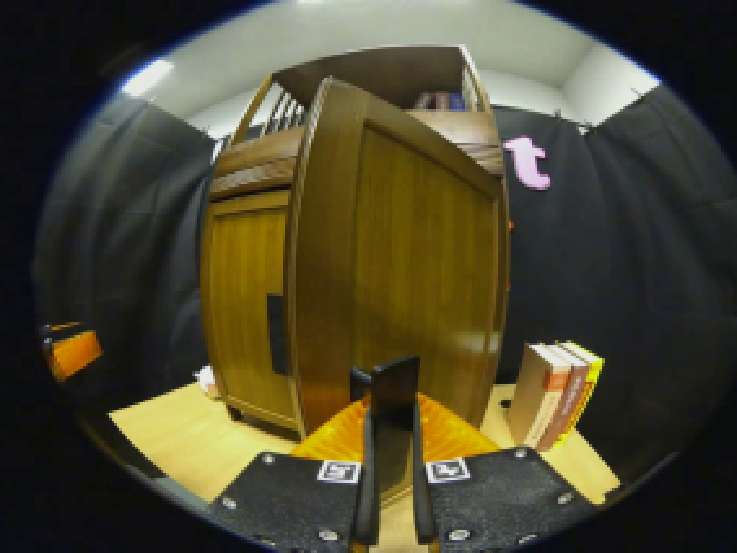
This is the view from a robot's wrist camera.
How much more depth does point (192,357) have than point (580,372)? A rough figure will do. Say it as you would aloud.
seventy-one centimetres

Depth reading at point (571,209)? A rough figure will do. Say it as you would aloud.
seventy-one centimetres

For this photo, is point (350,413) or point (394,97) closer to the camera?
point (350,413)

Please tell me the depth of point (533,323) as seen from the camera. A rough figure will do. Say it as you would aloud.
seventy-eight centimetres

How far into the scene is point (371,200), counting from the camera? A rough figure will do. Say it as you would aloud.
sixteen centimetres

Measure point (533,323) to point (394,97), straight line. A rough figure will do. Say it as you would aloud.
one hundred twelve centimetres

